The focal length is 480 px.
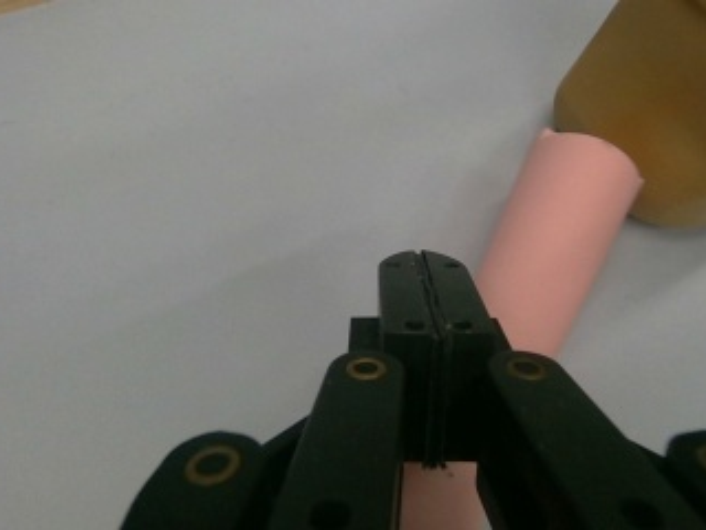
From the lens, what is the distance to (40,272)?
13.9 centimetres

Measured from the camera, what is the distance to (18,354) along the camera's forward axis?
12.9 centimetres

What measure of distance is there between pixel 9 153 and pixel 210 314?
8.8cm

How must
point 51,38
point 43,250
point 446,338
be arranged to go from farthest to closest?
point 51,38 → point 43,250 → point 446,338

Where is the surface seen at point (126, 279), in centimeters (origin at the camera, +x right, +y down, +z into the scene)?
(-6.4, 0.4, 13.8)

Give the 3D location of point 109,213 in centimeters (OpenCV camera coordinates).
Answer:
(-7.4, -1.6, 14.7)

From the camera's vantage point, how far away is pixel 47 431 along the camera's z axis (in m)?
0.121

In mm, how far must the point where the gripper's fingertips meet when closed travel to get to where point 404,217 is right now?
42

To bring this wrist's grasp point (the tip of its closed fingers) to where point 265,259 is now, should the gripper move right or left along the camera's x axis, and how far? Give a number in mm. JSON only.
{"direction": "left", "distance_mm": 39}

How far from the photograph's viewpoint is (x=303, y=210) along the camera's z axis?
149 mm

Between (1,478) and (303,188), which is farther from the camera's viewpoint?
(303,188)

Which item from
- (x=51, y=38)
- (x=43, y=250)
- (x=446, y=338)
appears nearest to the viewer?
(x=446, y=338)

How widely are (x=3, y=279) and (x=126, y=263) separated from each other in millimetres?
34

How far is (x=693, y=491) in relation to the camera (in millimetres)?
47

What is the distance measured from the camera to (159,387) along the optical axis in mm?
126

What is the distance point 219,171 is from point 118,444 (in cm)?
8.3

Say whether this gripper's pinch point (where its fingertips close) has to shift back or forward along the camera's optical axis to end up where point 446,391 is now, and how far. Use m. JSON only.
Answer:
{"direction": "back", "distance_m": 0.044}

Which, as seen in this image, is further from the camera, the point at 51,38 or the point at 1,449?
the point at 51,38

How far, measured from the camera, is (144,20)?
0.181 metres

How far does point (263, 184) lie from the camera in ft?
0.500

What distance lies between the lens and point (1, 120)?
161 millimetres

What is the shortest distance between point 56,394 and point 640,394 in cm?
15.5

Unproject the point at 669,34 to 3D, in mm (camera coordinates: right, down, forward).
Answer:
(76, -55, 111)

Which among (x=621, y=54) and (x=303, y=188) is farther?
(x=303, y=188)

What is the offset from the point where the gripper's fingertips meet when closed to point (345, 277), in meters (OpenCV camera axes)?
(-0.016, -0.004, 0.027)

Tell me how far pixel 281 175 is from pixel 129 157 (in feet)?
0.162

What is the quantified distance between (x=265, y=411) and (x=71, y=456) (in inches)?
1.88
